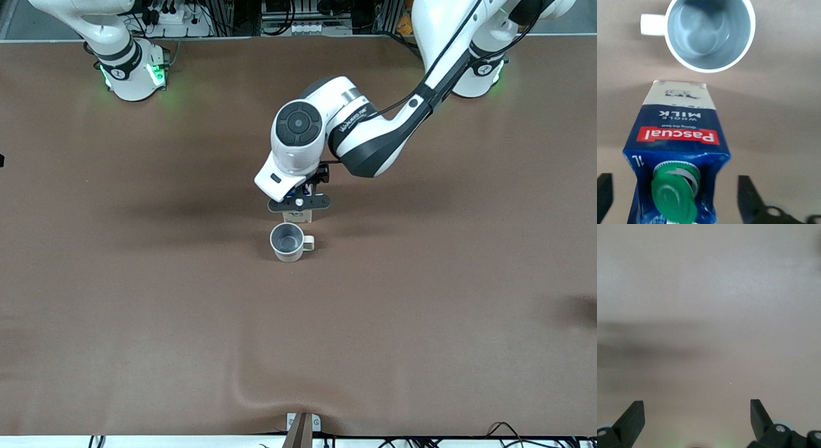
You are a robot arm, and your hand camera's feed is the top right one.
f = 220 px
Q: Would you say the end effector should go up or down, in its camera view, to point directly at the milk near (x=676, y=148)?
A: Up.
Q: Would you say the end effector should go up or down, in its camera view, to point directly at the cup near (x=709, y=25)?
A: Up.
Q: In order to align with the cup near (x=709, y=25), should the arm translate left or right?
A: Right.
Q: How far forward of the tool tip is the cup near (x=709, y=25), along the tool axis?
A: About 0.142 meters.
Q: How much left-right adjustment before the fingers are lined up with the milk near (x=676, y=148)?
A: 0.002 meters right.
